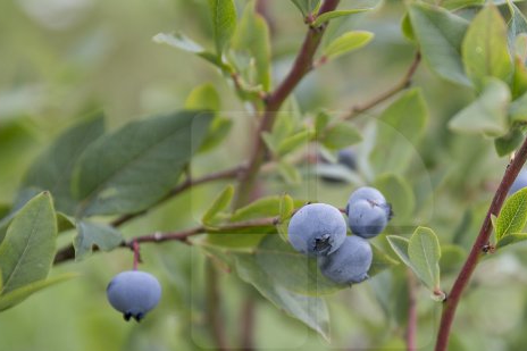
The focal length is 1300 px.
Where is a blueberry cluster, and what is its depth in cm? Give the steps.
Location: (333, 234)
Endpoints: (307, 255), (391, 206)
Span in the image = √((391 − 307)² + (255 − 206)²) = 97 px
Real span ≈ 2.1 cm
Distance from the camera = focal length × real span ÷ span in the image = 1300 × 2.1 ÷ 97 = 28.1 cm
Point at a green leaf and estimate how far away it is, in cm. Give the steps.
Location: (136, 163)
Endpoints: (77, 210), (211, 115)
Span in the image = √((211 − 77)² + (210 − 115)²) = 164 px
Real span ≈ 4.0 cm
Distance from the camera = focal length × real span ÷ span in the image = 1300 × 4.0 ÷ 164 = 31.7 cm
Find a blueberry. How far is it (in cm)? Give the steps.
Location: (317, 230)
Endpoints: (289, 234), (345, 225)
Span in the image = √((345 − 289)² + (234 − 225)²) = 57 px
Real span ≈ 1.2 cm
Distance from the camera = focal length × real span ÷ span in the image = 1300 × 1.2 ÷ 57 = 27.4 cm
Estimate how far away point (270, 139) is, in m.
0.306
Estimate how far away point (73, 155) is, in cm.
32.7
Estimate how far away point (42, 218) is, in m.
0.279
